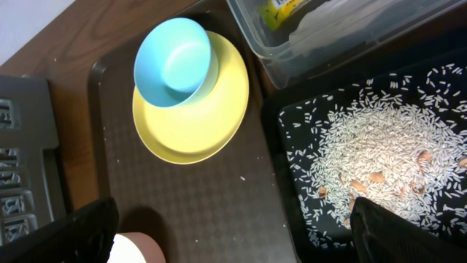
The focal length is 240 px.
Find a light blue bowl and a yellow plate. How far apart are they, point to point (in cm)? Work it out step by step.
Light blue bowl: pixel (176, 62), depth ≈ 35.0 cm
Yellow plate: pixel (185, 132), depth ≈ 33.2 cm
Difference across the image ≈ 10.5 cm
Depth difference = 35.0 − 33.2 = 1.8 cm
Distance = √(difference across the image² + depth difference²) = √(10.5² + 1.8²) = 10.7 cm
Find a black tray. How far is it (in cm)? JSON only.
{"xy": [354, 73], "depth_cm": 25.6}
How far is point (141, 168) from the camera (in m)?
0.362
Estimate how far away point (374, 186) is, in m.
0.238
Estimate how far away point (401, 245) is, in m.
0.068
